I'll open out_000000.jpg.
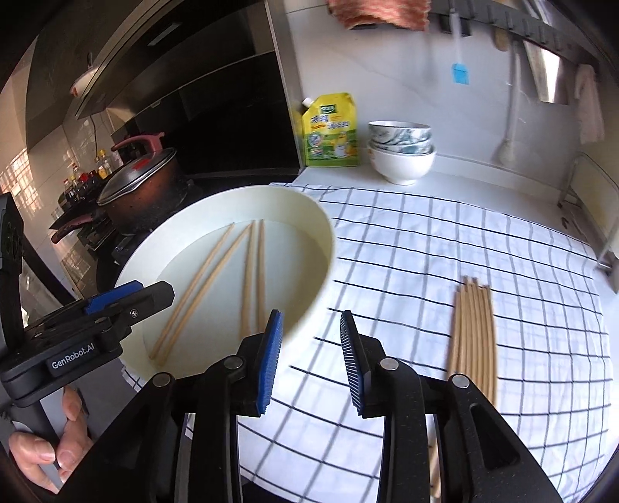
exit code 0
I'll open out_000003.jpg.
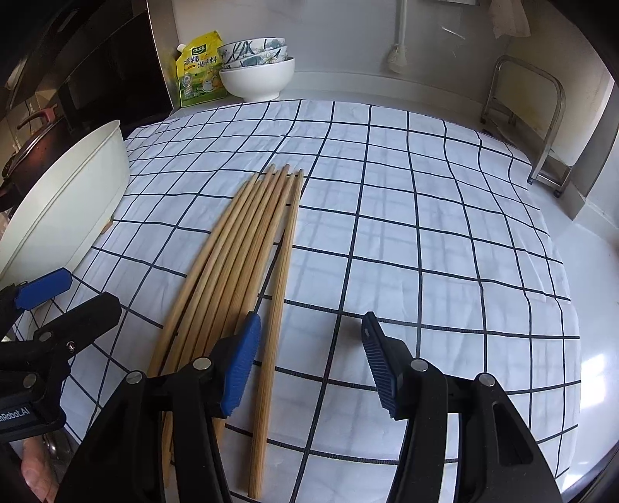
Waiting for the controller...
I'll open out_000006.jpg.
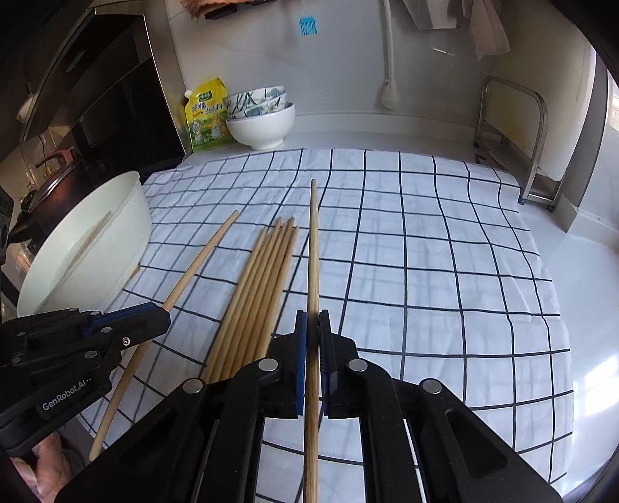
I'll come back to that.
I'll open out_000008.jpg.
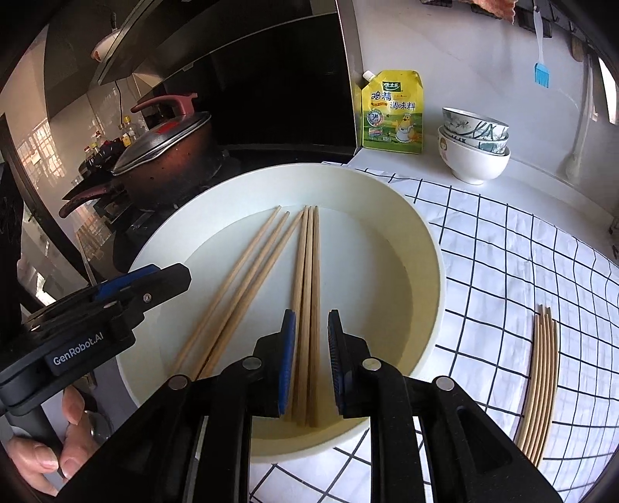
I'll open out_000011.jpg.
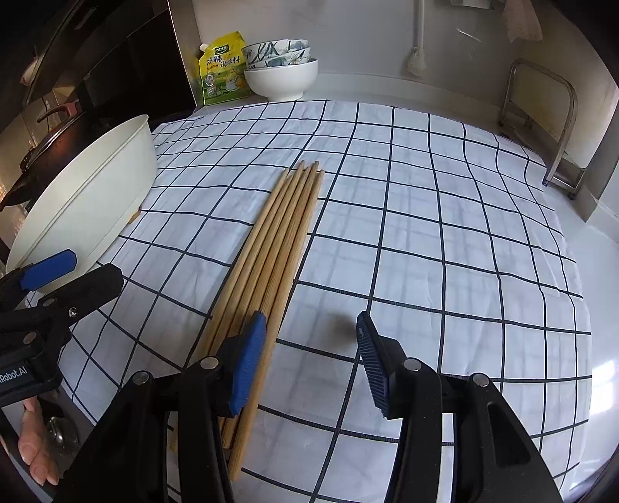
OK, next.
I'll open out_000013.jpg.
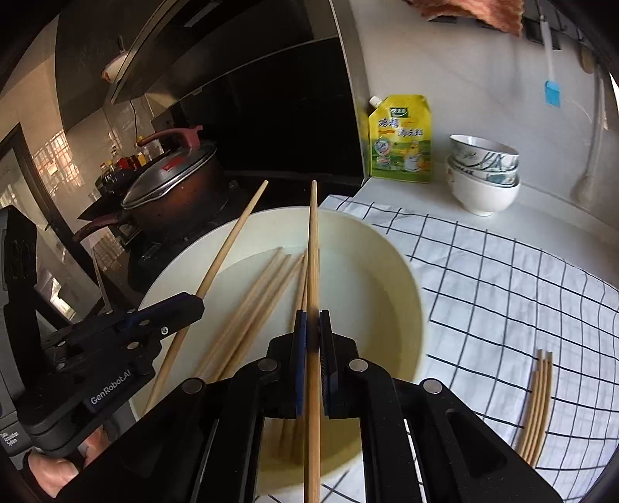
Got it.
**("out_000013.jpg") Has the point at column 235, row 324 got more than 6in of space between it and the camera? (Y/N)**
Y

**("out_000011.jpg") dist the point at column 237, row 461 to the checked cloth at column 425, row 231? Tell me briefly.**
The distance is about 7.5in.

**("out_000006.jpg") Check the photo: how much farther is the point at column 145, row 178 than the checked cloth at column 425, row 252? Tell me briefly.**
The point at column 145, row 178 is 10.9in farther back.

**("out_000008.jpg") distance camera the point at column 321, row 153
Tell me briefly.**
17.8in or so.

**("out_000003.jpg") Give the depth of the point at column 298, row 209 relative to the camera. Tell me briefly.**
Depth: 6.9in.

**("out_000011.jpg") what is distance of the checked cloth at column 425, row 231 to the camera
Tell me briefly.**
Its depth is about 6.3in.

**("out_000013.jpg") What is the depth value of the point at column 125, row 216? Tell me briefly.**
The point at column 125, row 216 sits about 12.9in away.

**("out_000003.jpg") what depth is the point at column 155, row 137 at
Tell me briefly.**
Approximately 11.6in.

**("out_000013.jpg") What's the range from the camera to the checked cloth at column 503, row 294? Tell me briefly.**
Approximately 8.5in.

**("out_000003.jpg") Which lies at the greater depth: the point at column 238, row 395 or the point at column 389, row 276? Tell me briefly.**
The point at column 389, row 276.

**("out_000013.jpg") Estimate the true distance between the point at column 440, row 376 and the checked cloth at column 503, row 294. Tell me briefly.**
5.3in

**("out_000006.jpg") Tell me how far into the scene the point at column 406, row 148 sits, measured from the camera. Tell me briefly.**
The point at column 406, row 148 sits about 14.2in away.

